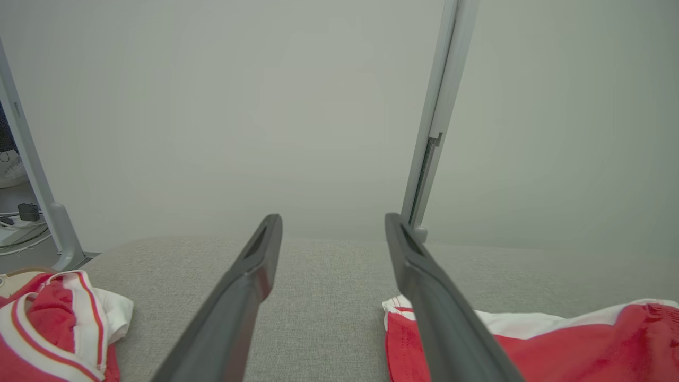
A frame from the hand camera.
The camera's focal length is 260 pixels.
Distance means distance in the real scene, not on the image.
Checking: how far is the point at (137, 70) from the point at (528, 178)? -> Looks like 99.5 cm.
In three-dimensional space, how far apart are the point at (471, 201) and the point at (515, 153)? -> It comes to 16.2 cm.
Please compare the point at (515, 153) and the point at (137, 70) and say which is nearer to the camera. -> The closer one is the point at (137, 70).
